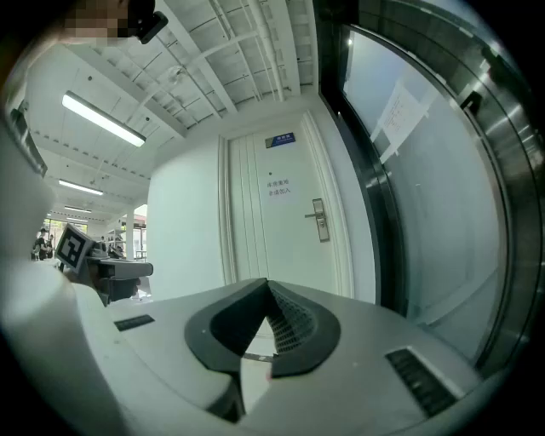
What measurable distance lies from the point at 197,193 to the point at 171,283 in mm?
1094

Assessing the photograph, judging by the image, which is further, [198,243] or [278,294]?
[198,243]

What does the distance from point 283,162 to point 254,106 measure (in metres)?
0.94

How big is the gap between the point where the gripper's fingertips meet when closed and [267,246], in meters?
0.95

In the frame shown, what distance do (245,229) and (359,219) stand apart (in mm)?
937

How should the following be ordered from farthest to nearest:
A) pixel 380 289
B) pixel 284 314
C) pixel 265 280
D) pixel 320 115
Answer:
pixel 320 115
pixel 380 289
pixel 265 280
pixel 284 314

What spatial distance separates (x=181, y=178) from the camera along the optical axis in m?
1.35

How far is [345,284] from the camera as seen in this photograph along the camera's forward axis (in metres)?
0.81

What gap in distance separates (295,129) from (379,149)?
2.676ft

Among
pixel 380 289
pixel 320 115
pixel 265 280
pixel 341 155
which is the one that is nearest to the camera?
pixel 265 280

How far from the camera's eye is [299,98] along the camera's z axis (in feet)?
3.95

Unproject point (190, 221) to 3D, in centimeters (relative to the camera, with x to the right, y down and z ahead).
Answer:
(-85.7, 6.2, 120.8)

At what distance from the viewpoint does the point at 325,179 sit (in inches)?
38.52

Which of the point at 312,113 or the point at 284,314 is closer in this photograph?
the point at 284,314

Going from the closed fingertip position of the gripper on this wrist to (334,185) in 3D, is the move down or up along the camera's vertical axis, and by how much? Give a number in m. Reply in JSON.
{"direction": "up", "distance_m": 0.297}

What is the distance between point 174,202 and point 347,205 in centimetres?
181.3

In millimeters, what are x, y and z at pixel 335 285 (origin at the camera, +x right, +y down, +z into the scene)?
(484, 541, 867)

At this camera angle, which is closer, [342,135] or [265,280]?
[265,280]

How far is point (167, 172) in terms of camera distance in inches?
57.47

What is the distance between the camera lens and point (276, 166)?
1.14 m

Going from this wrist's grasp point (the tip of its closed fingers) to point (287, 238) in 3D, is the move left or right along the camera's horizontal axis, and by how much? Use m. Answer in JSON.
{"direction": "right", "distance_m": 0.126}

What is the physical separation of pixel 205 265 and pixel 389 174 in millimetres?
1671

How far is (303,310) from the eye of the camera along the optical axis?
0.06m

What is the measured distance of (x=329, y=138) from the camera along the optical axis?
1036mm

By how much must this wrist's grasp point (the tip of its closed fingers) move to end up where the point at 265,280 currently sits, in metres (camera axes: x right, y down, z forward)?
(0.001, 0.000, -0.007)

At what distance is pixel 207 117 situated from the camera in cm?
148.2

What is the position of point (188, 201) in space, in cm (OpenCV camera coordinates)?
(-92.0, -15.9, 126.1)
